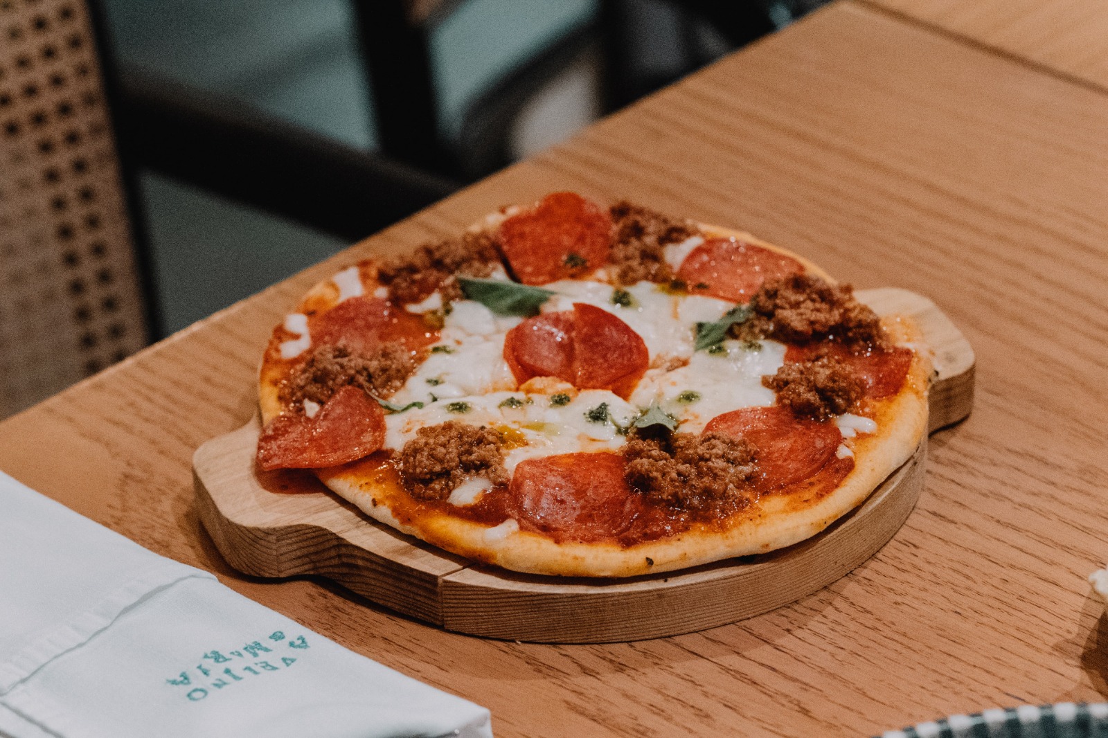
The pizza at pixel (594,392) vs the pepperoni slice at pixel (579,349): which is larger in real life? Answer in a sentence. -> Size-wise, of the pepperoni slice at pixel (579,349) and the pizza at pixel (594,392), the bigger one is the pizza.
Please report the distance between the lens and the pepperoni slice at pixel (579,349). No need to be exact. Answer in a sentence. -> The image puts the pepperoni slice at pixel (579,349) at a depth of 715 mm.
